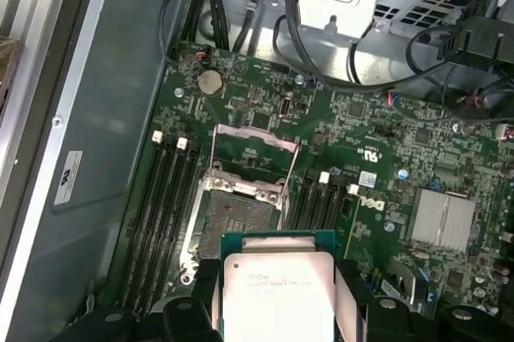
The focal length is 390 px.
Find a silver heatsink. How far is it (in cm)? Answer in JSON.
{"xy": [443, 217], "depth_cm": 30.7}
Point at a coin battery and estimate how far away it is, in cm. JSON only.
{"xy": [206, 80], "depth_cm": 32.2}
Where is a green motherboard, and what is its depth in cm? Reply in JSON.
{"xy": [377, 129], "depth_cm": 32.2}
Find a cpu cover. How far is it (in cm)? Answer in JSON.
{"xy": [257, 135], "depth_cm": 32.3}
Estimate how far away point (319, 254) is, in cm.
15.3
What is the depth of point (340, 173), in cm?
31.9
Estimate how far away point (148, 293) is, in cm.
31.4
